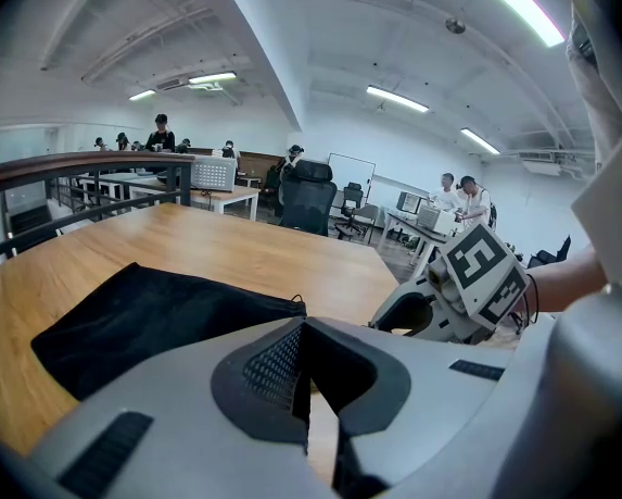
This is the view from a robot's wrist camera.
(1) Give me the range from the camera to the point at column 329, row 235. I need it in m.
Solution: 3.204 meters.
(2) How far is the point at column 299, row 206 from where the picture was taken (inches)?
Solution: 55.6 inches.
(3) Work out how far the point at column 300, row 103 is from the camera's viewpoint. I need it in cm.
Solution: 251.5 centimeters.
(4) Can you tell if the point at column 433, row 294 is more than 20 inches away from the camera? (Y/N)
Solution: N.
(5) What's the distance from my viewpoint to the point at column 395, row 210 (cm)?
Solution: 386.1 centimeters.
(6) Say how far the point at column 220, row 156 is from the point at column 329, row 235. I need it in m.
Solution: 2.410 meters.
